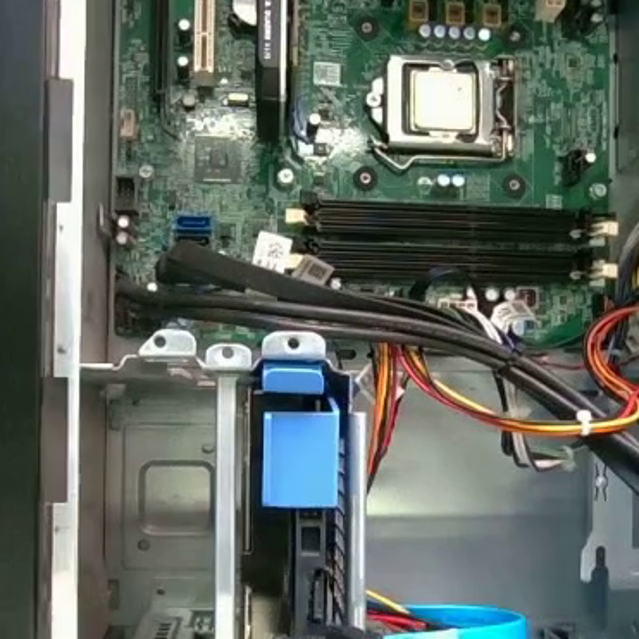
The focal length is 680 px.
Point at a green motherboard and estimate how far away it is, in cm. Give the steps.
Position in the image: (192, 154)
Edges: (116, 130), (610, 130)
Size in pixels = 610 - 116 = 494 px
True size: about 24.5 cm
Distance from the camera = focal length * true size / size in pixels = 680 * 24.5 / 494 = 33.7 cm
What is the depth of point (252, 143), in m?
0.33
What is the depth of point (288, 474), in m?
0.19
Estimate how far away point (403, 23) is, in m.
0.33
